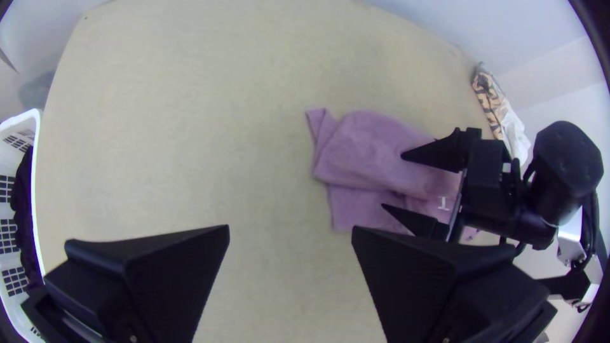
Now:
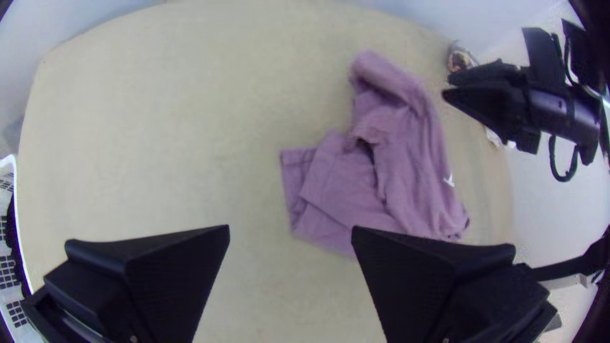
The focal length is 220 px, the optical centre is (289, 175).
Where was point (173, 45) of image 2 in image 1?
[241, 24]
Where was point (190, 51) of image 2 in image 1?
[259, 34]
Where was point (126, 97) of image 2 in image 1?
[191, 64]
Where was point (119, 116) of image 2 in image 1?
[181, 81]
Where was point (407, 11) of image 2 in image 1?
[440, 30]
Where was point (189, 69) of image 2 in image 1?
[259, 50]
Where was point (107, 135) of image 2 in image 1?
[165, 98]
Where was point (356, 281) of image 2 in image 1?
hidden
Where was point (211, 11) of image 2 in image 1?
out of view
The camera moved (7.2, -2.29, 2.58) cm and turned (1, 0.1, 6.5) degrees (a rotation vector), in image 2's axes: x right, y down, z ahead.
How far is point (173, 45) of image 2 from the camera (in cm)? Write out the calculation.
Match in image 1: (241, 24)
Lens distortion: too large to triangulate
Estimated depth ≈ 24.7 cm
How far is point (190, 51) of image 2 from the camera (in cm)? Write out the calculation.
Match in image 1: (259, 34)
Lens distortion: too large to triangulate
Estimated depth ≈ 25.2 cm
